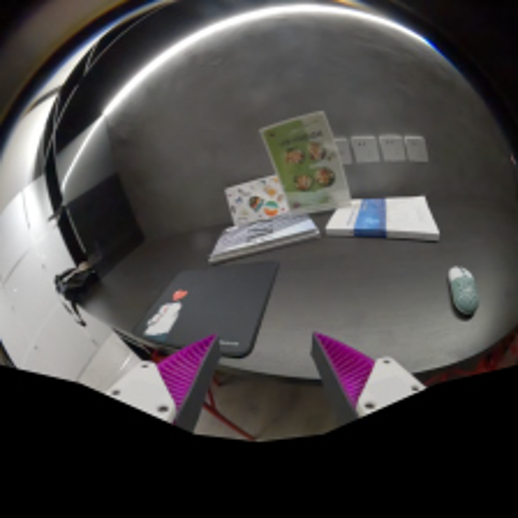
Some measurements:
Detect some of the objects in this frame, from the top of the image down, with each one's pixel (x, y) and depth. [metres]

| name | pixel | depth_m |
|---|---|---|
| white wall socket | [343, 144] | 0.537 |
| white wall socket | [391, 146] | 0.475 |
| white wall socket | [366, 149] | 0.517 |
| green menu sign | [301, 149] | 0.535 |
| white patterned card | [257, 200] | 0.709 |
| white and blue book | [412, 218] | 0.394 |
| white and blue book | [243, 239] | 0.597 |
| black mouse pad | [227, 304] | 0.372 |

